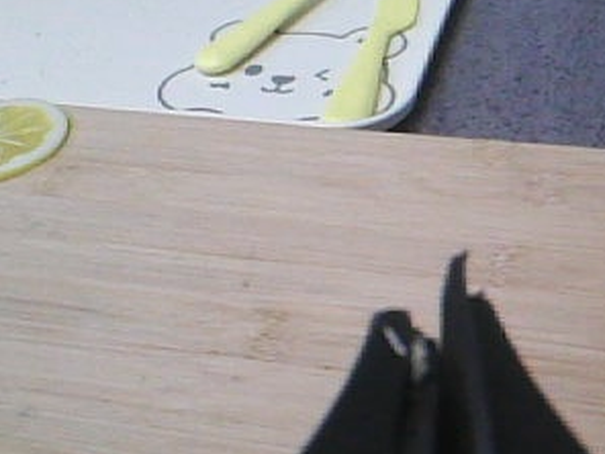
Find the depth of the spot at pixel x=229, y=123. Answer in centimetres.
43.4 centimetres
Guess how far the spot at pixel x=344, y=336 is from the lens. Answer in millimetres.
332 millimetres
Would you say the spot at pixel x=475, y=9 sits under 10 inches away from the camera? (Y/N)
N
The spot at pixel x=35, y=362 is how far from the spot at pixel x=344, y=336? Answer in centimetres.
9.9 centimetres
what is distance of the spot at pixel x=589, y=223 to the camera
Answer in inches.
14.1 inches
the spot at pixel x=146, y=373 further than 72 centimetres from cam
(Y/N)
N
